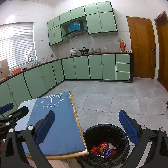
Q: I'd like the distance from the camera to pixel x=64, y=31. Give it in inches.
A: 91.2 inches.
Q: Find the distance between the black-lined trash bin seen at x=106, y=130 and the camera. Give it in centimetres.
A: That's 54.2 centimetres.
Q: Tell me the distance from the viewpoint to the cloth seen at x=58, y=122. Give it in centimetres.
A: It's 38.3 centimetres away.
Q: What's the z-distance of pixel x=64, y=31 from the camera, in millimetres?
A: It's roughly 2318 millimetres from the lens.
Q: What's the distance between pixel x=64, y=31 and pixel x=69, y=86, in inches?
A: About 76.8 inches apart.
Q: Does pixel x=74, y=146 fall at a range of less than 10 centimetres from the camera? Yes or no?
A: No
